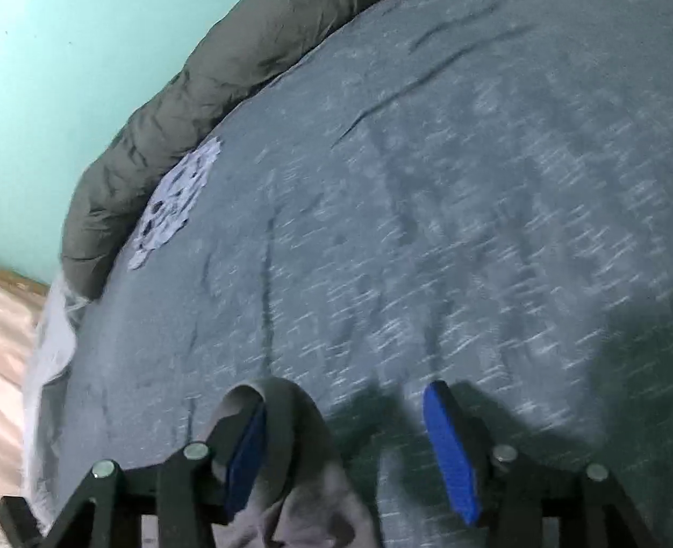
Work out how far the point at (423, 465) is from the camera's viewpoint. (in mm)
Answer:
approx. 116 mm
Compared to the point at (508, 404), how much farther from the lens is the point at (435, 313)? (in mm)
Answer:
approx. 38 mm
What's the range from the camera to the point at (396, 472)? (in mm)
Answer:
approx. 121 mm
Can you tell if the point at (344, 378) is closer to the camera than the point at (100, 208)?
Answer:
yes
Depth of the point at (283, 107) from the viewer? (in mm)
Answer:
approx. 427 mm
